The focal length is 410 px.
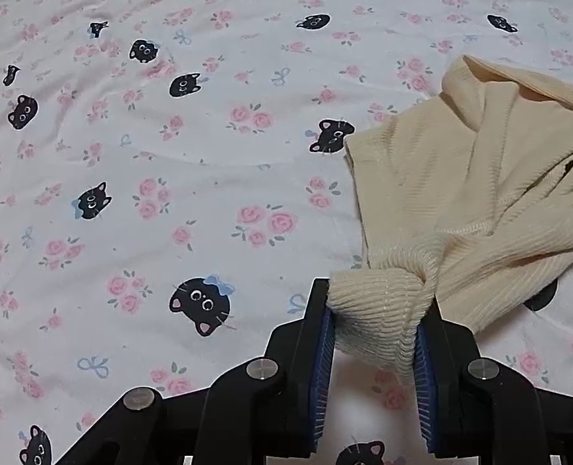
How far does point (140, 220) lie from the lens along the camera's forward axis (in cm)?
23.8

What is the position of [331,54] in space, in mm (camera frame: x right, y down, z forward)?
(32, -138, 294)

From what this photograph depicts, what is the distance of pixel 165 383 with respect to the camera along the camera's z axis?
0.604 ft

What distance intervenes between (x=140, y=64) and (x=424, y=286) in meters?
0.33

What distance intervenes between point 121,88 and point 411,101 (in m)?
0.24

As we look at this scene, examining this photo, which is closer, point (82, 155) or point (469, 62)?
point (469, 62)

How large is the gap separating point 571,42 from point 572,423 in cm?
40.0

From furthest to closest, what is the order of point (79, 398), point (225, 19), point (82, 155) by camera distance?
1. point (225, 19)
2. point (82, 155)
3. point (79, 398)

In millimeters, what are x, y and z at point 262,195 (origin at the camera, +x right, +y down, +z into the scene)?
(-14, -20, 230)

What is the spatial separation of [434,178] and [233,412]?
0.17 metres

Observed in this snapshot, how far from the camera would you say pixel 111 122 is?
30.2cm

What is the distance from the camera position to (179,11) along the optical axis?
0.37m

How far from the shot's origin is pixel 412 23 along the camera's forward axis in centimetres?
31.4

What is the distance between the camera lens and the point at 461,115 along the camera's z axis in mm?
232

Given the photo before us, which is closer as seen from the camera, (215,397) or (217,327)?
(215,397)

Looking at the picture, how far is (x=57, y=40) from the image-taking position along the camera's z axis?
0.40m

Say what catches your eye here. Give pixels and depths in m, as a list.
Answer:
- cream sweater (529, 178): 0.193 m
- bed (165, 73): 0.318 m

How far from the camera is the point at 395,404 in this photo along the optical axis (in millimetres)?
170
